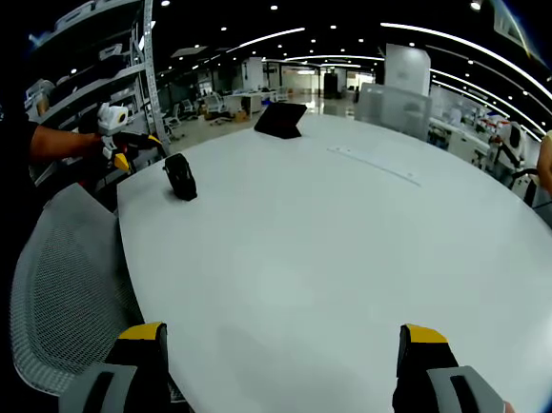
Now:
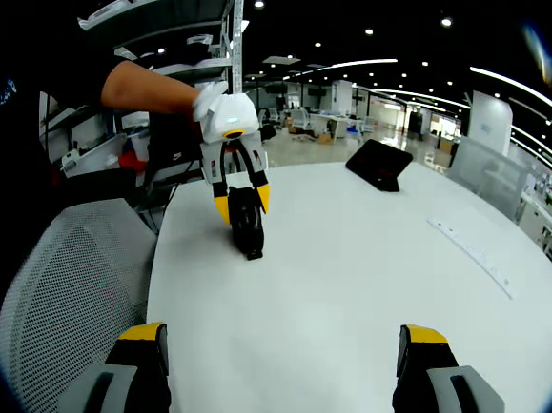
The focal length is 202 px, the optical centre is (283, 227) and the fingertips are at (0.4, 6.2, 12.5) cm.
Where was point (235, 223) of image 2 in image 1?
[173, 180]
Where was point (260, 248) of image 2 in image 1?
[195, 191]
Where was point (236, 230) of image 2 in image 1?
[175, 183]
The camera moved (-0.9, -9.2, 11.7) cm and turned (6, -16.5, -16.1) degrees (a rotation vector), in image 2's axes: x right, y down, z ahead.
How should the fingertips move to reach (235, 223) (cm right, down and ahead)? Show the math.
Same point in image 1: (173, 180)
Lens distortion: too large to triangulate
Estimated depth ≈ 29.0 cm
Right of the camera ≈ -7.0 cm
Down from the camera ≈ -0.7 cm
From the fingertips = (right, down, depth) − fingertips = (-7.0, -0.7, 29.0) − (0.4, 6.2, 12.5) = (-7.4, -6.9, 16.5) cm
Between the fingers? no
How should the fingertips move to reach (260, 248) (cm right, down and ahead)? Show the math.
Same point in image 1: (195, 191)
Lens distortion: too large to triangulate
Estimated depth ≈ 30.1 cm
Right of the camera = (x − centre x) × depth ÷ focal length = (260 − 283) × 30.1 ÷ 202 = -3.4 cm
Down from the camera = (y − centre y) × depth ÷ focal length = (248 − 227) × 30.1 ÷ 202 = 3.1 cm
From the fingertips = (right, down, depth) − fingertips = (-3.4, 3.1, 30.1) − (0.4, 6.2, 12.5) = (-3.8, -3.1, 17.6) cm
Between the fingers? no
